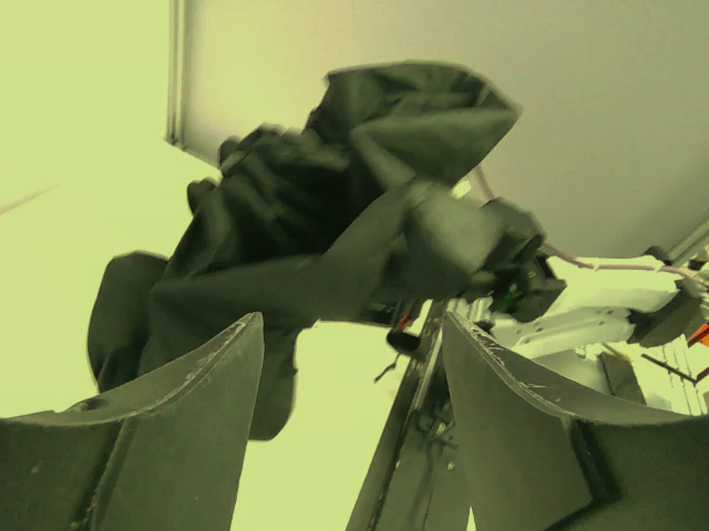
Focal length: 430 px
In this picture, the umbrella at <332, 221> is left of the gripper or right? Left
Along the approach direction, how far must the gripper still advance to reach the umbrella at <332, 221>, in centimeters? Approximately 15.6 cm
